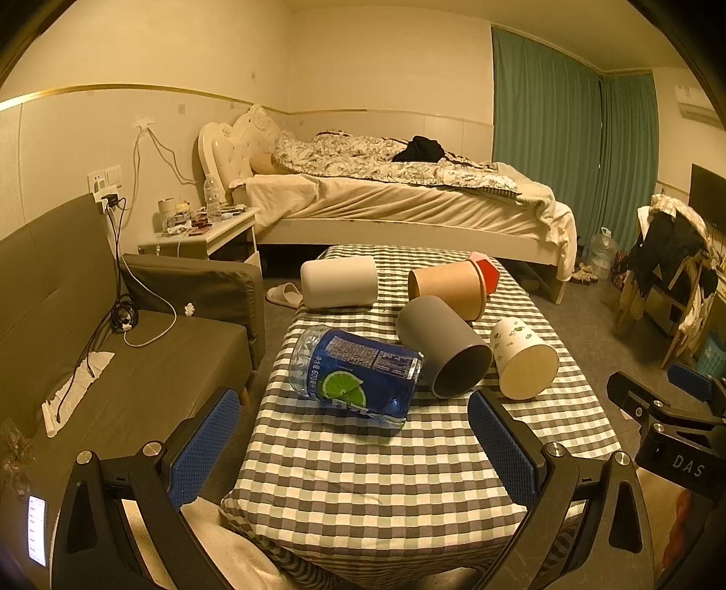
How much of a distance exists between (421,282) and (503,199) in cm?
119.3

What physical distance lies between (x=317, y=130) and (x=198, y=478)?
2915mm

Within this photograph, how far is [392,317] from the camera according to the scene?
1.256 feet

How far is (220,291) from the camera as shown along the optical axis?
70.6cm

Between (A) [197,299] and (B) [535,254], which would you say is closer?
(A) [197,299]

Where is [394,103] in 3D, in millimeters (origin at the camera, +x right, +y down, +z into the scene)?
(395, -1974, 2106)

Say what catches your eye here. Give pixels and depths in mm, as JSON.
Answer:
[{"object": "white cup", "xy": [340, 281], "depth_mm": 367}, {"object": "bed", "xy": [399, 200], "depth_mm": 1251}, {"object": "grey sofa", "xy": [136, 363], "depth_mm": 547}, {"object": "lime label", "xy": [356, 377], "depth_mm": 216}, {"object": "grey cup", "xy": [442, 351], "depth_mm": 238}, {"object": "checked table", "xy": [363, 472], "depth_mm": 197}]

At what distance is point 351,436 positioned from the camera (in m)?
0.23

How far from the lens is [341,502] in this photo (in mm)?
175

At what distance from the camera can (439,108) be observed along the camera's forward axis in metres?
2.08

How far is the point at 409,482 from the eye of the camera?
0.19 metres

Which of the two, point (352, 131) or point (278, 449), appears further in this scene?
point (352, 131)

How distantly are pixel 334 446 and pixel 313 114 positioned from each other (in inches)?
113.81

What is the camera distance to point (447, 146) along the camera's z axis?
89.51 inches

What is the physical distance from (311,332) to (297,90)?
9.531 ft

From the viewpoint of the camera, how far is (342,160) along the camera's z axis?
4.788ft

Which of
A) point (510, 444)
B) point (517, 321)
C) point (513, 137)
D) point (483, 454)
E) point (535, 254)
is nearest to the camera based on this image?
point (510, 444)

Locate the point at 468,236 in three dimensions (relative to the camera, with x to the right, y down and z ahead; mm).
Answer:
(576, -369, 1271)
